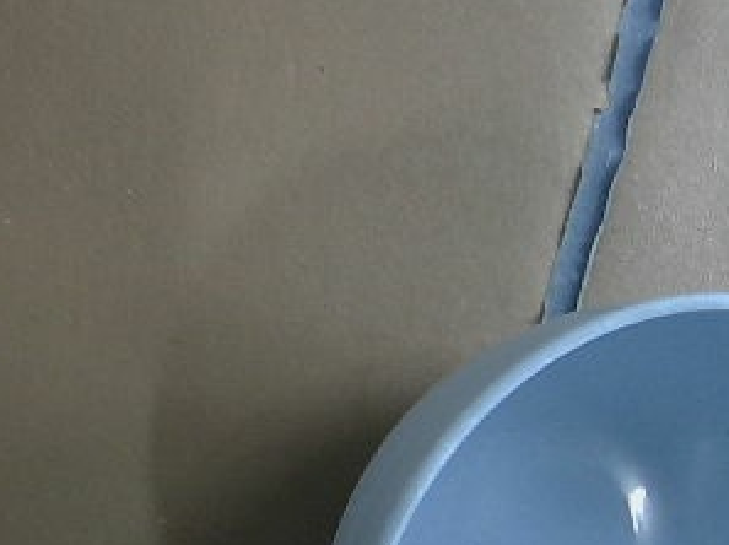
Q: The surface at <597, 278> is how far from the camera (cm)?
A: 26.3
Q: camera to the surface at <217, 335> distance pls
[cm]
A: 23.0
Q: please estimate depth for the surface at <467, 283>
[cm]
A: 25.1
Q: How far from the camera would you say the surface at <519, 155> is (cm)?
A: 25.3
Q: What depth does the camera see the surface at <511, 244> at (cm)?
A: 25.4
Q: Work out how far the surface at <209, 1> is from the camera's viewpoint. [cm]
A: 22.3
